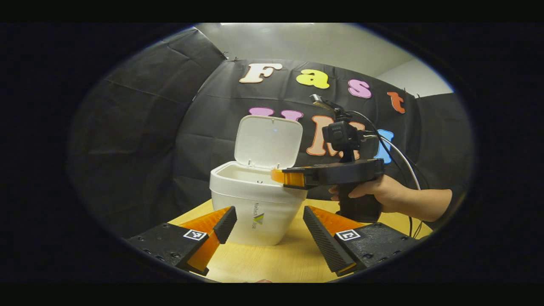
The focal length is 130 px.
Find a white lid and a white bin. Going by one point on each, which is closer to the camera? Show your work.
White lid: at (269, 137), depth ≈ 41.6 cm
White bin: at (267, 203), depth ≈ 25.3 cm
Compare the depths: 25.3 < 41.6
Closer to the camera: white bin
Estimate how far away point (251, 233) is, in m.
0.289
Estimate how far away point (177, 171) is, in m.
0.881
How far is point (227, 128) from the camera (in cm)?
82.5
